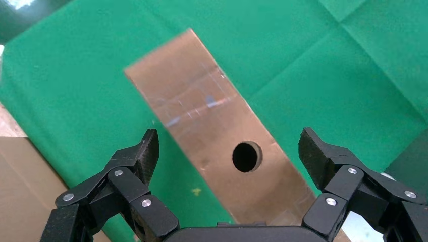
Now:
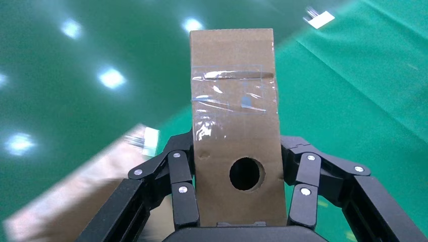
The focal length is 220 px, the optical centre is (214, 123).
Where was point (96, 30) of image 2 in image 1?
out of view
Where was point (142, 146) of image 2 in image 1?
out of view
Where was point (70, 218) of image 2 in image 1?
out of view
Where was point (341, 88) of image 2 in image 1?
out of view
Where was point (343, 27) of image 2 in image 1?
out of view
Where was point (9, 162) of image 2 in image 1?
out of view
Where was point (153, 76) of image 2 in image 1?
out of view
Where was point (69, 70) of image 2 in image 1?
out of view
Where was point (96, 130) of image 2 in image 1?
out of view
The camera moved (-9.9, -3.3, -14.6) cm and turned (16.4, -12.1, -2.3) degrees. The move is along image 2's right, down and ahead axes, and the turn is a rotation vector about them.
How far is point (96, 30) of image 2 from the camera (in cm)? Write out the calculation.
In image 1: out of view, so can't triangulate
Estimated depth ~ 63.2 cm
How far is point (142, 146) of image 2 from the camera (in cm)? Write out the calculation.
In image 1: out of view, so can't triangulate
Estimated depth ~ 50.4 cm
